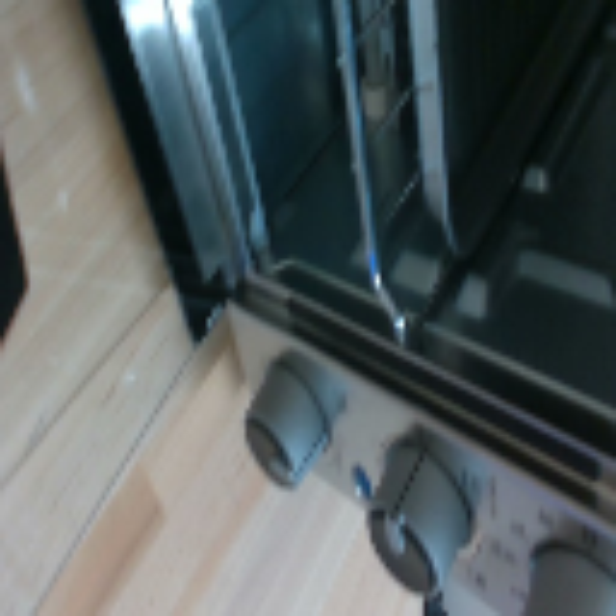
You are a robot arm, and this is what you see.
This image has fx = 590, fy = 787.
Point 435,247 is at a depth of 23cm.
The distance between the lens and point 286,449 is 24cm.
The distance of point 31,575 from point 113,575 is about 4cm.
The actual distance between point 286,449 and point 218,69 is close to 11cm.
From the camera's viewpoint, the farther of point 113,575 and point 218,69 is point 113,575.
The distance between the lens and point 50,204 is 22cm.
